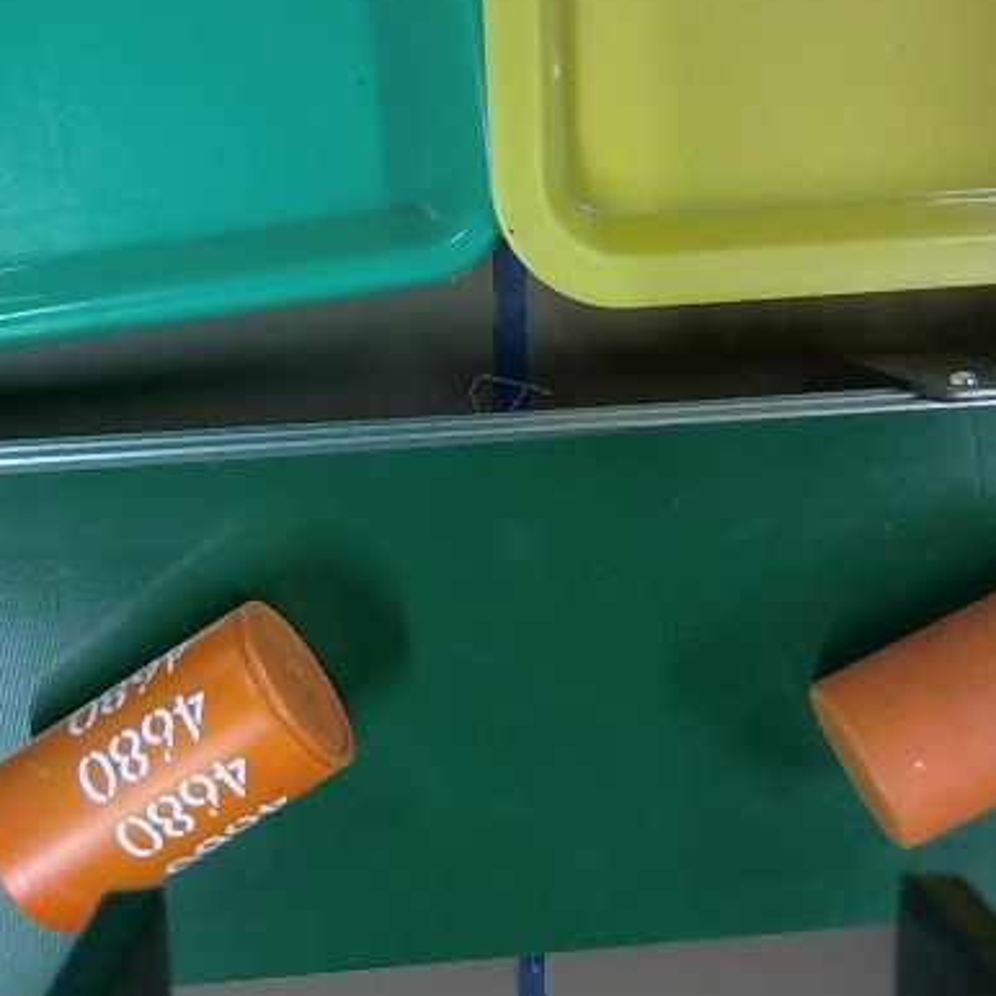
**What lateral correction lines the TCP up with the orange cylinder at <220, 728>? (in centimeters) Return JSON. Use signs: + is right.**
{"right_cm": -6.1}

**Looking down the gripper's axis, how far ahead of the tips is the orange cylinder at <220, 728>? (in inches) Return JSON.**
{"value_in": 4.3}

